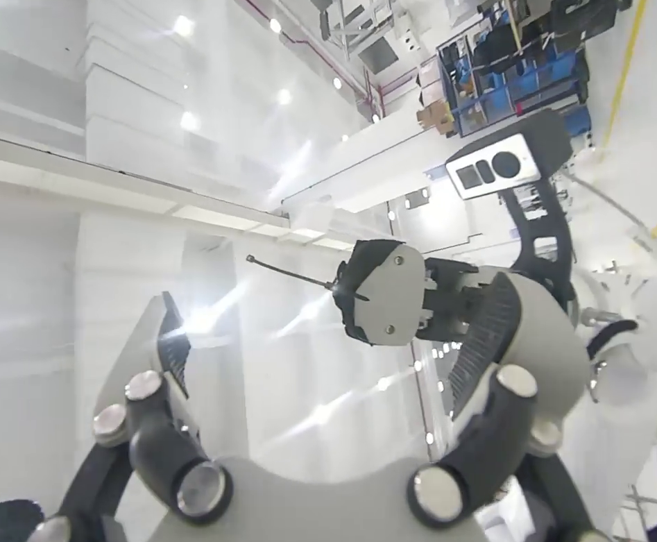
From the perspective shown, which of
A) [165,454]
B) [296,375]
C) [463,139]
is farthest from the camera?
[296,375]

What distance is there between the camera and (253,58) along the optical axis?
5487 millimetres

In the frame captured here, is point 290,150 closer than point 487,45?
No

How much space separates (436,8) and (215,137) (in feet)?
12.76

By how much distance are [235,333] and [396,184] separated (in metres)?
3.75

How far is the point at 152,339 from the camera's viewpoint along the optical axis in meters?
0.09

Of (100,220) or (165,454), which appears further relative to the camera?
(100,220)

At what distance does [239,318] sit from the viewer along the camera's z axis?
4.97 meters

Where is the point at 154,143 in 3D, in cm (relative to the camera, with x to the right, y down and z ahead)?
(-234.4, -171.0, 408.8)

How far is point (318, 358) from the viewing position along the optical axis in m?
5.67

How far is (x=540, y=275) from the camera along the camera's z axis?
22.7 cm

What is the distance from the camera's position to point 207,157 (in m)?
4.84

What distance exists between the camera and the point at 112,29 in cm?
376.1

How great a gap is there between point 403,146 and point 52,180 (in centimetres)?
478.5

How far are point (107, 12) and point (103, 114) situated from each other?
50.34 inches

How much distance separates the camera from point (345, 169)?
580.7cm

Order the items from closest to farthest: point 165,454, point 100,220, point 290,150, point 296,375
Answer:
point 165,454 < point 100,220 < point 296,375 < point 290,150

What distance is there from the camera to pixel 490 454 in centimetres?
6.4

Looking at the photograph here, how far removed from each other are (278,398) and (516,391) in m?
5.45

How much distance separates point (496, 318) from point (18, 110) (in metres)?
5.04

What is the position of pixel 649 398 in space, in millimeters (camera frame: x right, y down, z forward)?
(252, 101, 249)

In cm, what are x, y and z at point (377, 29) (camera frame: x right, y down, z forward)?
(56.2, -282.7, 363.4)
